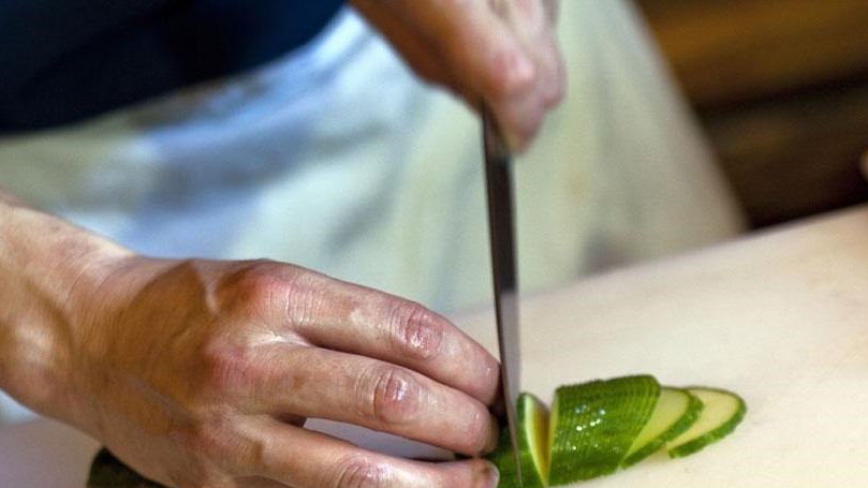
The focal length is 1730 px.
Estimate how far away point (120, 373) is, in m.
0.641
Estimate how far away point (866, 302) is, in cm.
71.8
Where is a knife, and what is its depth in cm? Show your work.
Pixel: (503, 268)
Edge pixels: (484, 107), (519, 481)
Size in the image = √((519 - 484)² + (481 - 107)²) = 376 px
Real size ≈ 15.1 cm
Depth = focal length × real size / size in the image = 1730 × 15.1 / 376 = 69.5 cm
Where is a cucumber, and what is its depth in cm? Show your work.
Pixel: (608, 431)
Edge pixels: (488, 457), (741, 399)
Size in the image = √((741 - 488)² + (457 - 399)²) = 260 px
Real size ≈ 9.8 cm
Depth = focal length × real size / size in the image = 1730 × 9.8 / 260 = 65.2 cm
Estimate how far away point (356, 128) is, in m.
0.922
